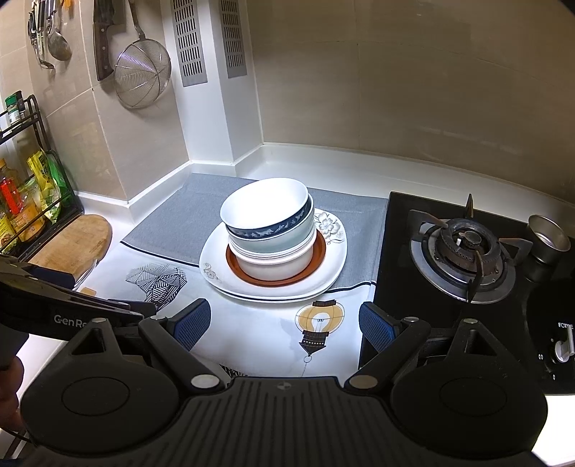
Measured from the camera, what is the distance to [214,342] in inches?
12.96

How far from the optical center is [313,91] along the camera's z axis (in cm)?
57.8

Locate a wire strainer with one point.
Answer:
(142, 77)

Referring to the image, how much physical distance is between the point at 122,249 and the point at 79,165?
1.053 ft

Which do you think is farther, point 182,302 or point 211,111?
point 211,111

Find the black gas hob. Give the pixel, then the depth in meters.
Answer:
(464, 255), 0.343 meters

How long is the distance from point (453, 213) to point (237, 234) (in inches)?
17.45

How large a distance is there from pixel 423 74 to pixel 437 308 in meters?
0.481

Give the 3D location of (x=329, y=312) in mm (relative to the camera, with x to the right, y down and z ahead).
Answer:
(61, 86, 343)

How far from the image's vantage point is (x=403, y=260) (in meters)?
0.407

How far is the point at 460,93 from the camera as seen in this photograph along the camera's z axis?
1.405 feet

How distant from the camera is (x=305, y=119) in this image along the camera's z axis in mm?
636

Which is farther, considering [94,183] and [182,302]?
[94,183]

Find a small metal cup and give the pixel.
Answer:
[548,237]

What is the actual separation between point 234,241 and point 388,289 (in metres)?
0.226

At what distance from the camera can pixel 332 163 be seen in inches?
26.51

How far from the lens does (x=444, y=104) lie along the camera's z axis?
464 mm

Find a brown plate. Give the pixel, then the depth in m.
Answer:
(320, 259), 0.386 m

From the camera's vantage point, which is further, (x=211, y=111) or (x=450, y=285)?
(x=211, y=111)

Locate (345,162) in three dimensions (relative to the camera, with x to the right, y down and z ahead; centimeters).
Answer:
(16.2, -21.3, 65.7)

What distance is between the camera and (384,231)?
1.442ft

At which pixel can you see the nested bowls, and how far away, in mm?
[277,259], 344 mm
